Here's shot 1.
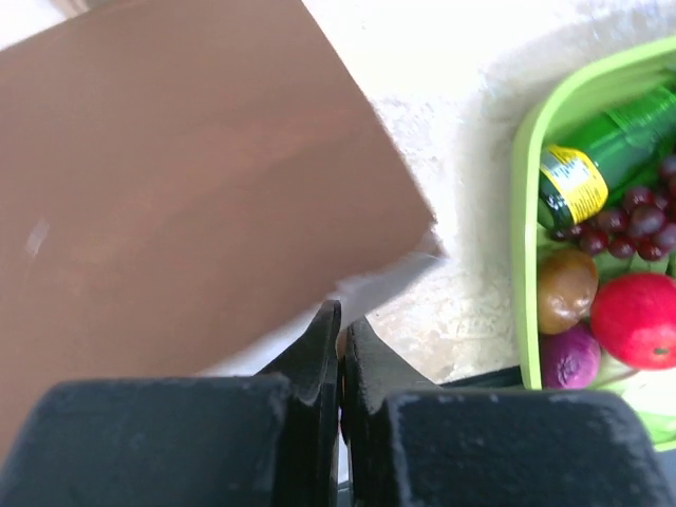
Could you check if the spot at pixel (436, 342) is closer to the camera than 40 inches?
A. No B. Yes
B.
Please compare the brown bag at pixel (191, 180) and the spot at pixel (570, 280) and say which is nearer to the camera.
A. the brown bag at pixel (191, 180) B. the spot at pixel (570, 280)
A.
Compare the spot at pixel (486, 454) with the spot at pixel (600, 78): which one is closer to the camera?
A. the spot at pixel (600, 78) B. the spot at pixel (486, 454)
B.
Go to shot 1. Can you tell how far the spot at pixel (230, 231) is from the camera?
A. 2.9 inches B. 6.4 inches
B.
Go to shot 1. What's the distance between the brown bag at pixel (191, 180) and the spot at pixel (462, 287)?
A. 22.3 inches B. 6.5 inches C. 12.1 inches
C.
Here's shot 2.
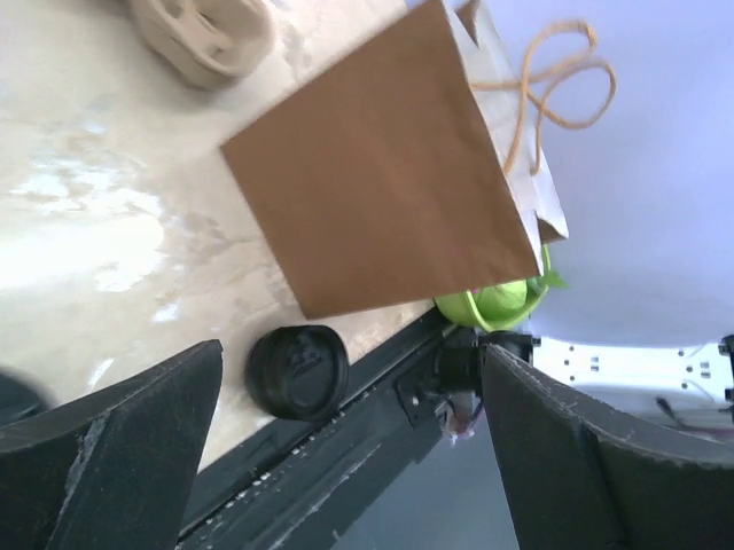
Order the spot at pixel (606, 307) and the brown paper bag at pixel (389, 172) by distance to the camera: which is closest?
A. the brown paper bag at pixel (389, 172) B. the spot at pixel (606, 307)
A.
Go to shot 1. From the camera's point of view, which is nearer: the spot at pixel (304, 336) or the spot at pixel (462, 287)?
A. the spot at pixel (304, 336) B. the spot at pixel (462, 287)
A.
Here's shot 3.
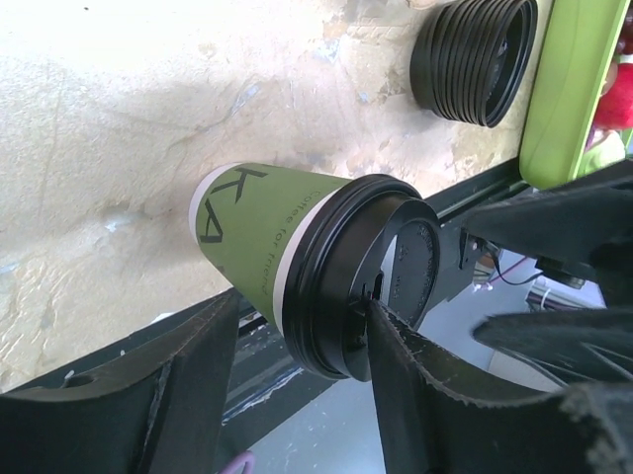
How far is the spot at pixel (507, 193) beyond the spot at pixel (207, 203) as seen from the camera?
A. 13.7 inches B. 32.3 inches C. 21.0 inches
A.
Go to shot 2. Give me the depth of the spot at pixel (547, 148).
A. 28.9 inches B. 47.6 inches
A.
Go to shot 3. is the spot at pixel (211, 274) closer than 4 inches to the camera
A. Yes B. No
B.
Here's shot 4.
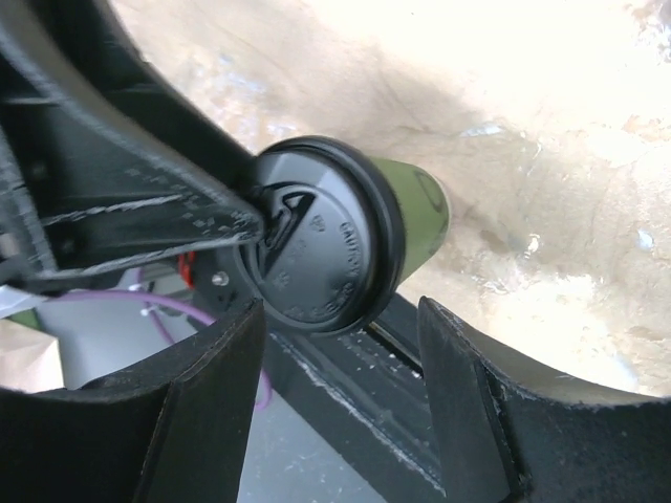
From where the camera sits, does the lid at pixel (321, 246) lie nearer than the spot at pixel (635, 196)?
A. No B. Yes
B.
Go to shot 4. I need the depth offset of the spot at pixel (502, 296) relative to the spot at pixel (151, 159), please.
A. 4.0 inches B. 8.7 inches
A.
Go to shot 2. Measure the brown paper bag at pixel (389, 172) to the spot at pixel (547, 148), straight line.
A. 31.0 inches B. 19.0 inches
B.
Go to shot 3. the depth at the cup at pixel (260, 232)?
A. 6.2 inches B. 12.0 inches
A.
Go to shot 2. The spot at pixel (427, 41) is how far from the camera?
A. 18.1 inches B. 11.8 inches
B.
